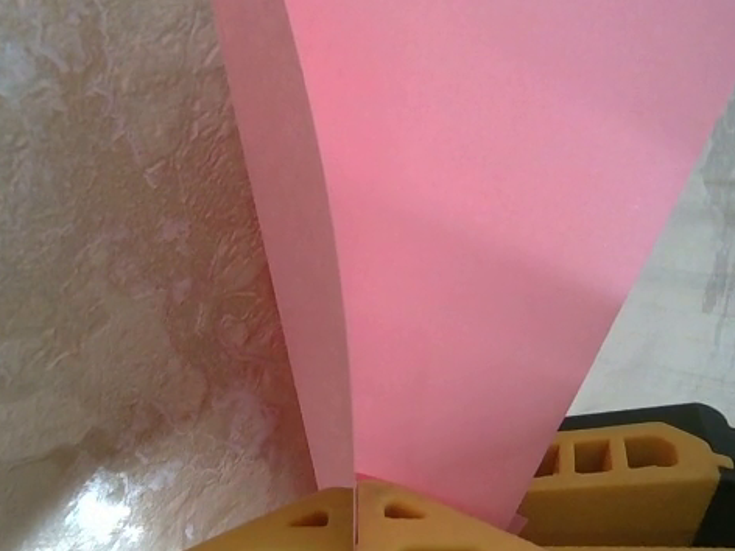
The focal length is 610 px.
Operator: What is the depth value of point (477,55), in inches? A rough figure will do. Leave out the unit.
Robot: 5
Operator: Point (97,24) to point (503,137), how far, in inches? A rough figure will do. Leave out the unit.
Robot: 3
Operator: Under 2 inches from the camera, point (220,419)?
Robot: no
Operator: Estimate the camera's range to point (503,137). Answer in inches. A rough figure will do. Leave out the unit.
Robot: 5
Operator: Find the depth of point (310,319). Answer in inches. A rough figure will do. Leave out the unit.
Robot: 5
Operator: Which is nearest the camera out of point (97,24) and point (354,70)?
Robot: point (97,24)
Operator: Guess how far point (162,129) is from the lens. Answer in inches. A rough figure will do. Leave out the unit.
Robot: 4
